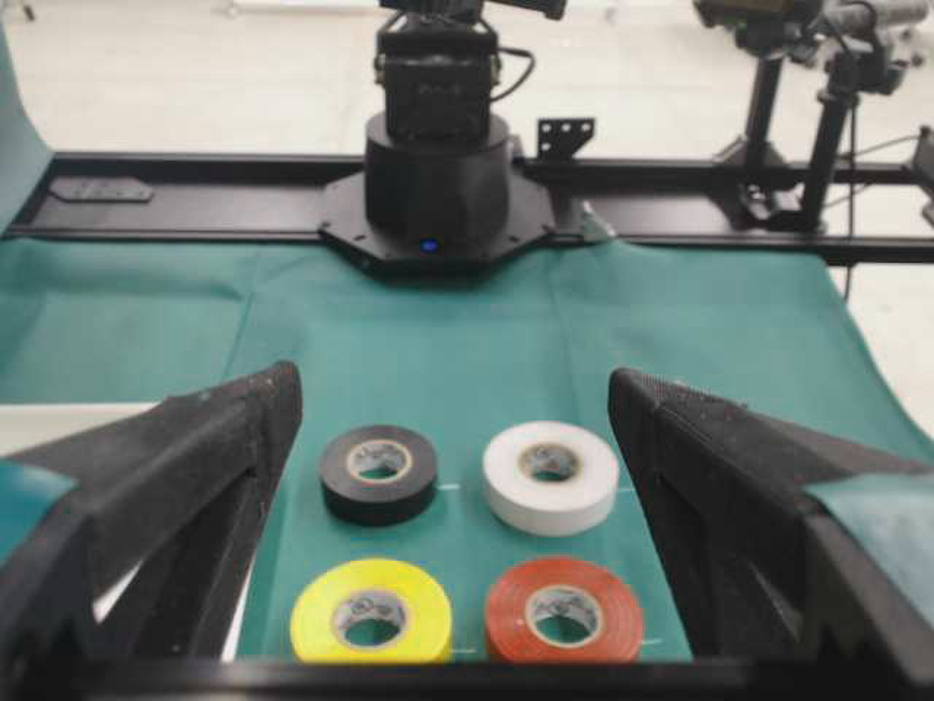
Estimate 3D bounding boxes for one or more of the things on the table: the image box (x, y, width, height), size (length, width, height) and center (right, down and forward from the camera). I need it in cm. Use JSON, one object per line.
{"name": "black tape roll", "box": [320, 425, 116, 101], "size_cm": [6.4, 6.2, 2.3], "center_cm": [-5.0, 7.5, 53.0]}
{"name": "white tape roll", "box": [483, 422, 136, 114], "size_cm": [7.4, 7.2, 2.4], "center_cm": [4.8, 7.6, 53.1]}

